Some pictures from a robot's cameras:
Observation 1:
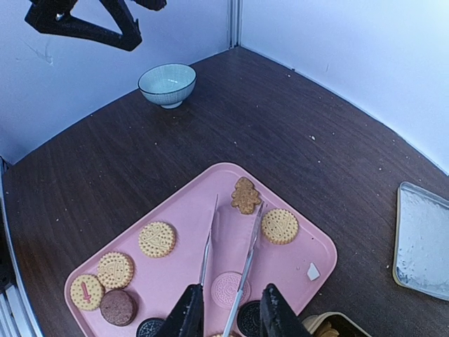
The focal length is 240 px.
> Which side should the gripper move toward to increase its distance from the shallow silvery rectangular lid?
left
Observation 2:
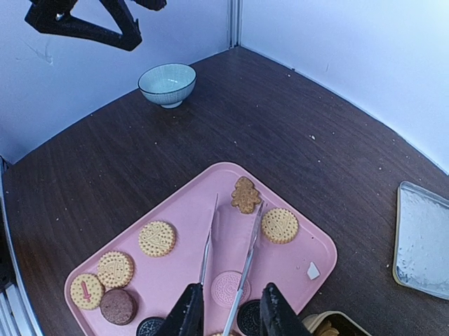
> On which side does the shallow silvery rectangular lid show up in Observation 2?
right
